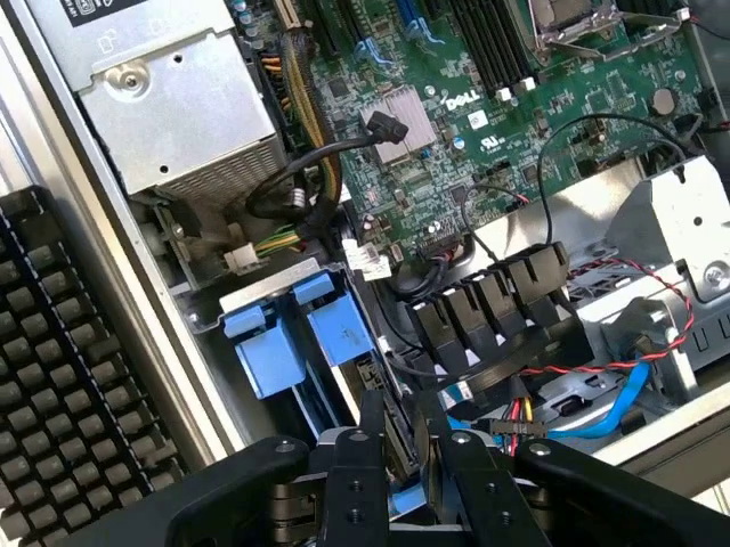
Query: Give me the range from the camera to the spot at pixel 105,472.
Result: 304mm
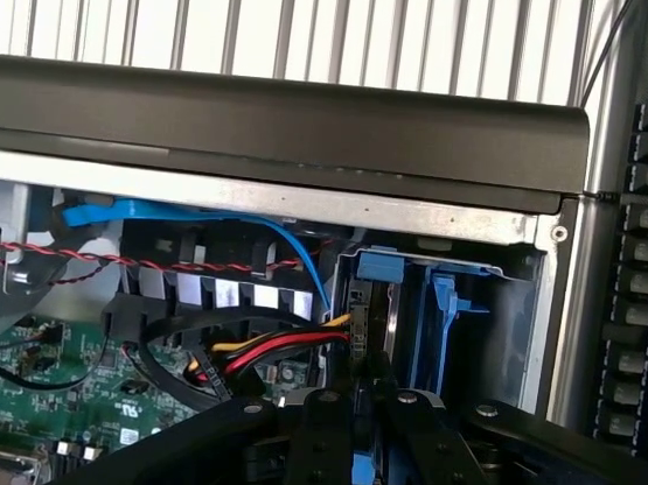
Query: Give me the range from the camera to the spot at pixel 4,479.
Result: 339mm
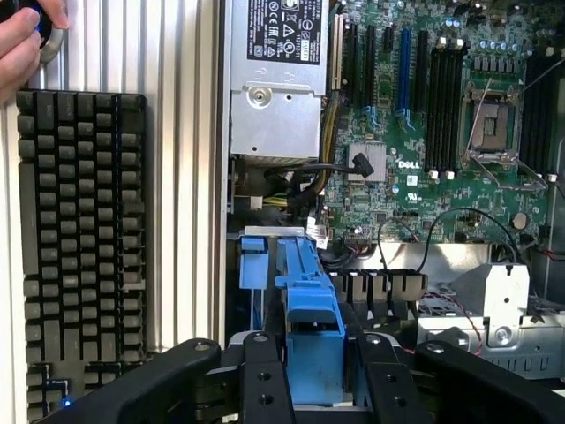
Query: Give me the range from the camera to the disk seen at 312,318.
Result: 121mm
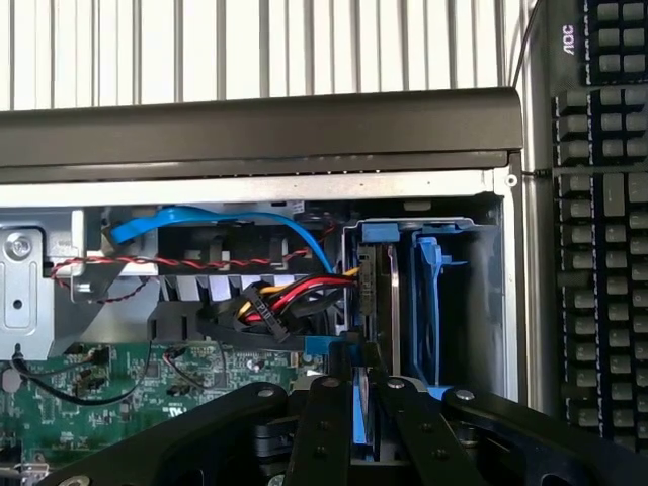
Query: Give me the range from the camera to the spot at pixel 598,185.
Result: 293mm
